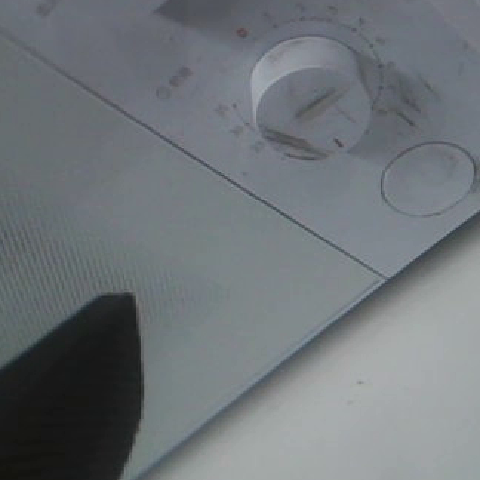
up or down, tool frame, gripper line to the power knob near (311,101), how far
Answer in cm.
Looks like 0.7 cm up.
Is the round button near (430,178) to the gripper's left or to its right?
Easy: right.
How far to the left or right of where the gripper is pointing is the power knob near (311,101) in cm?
Something like 0.9 cm left.
